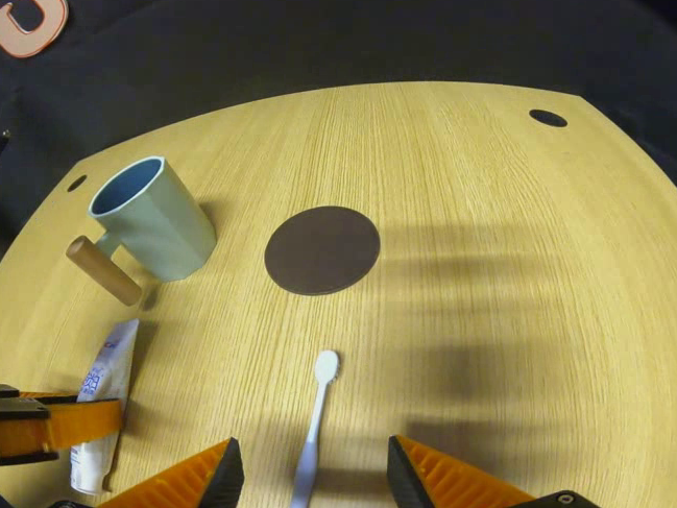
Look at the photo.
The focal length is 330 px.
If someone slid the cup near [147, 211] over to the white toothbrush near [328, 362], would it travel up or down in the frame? Down
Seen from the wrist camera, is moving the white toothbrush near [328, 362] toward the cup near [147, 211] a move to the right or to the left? Left
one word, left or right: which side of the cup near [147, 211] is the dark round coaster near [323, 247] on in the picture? Right
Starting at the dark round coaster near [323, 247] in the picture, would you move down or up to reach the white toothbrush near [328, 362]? Down
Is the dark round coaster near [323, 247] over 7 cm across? Yes
